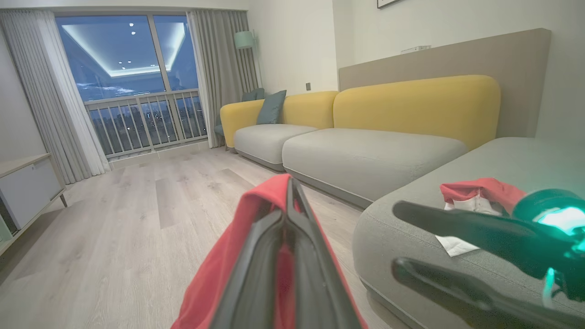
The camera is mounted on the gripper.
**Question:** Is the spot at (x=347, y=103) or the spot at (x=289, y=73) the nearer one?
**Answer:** The spot at (x=347, y=103) is closest.

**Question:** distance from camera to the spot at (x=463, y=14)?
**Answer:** Somewhere near 1.68 meters.

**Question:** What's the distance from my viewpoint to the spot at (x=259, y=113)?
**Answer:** 3.16 meters.

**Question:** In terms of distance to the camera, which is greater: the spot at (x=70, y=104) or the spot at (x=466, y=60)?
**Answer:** The spot at (x=70, y=104) sits farther back.

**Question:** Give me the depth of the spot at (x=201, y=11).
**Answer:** The spot at (x=201, y=11) sits about 3.56 meters away.

